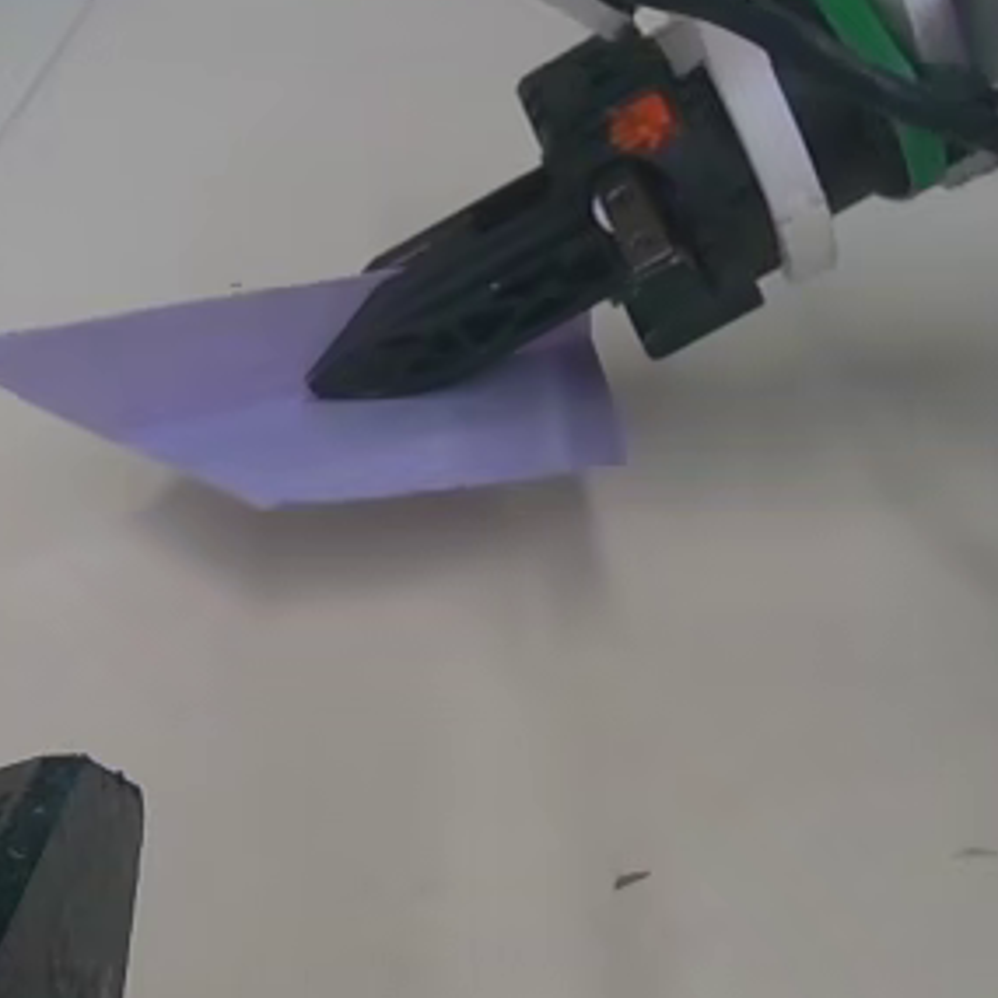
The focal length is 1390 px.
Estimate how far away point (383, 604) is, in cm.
29.2
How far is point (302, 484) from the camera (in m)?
0.299
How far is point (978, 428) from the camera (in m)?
0.312
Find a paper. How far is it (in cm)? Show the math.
Position in the image: (225, 411)
Edges: (266, 293), (291, 505)
Apparent size = sqrt((291 - 266)^2 + (505 - 293)^2) = 213 px
Physical size: about 4.9 cm
Depth = focal length * physical size / apparent size = 1390 * 4.9 / 213 = 32.0 cm
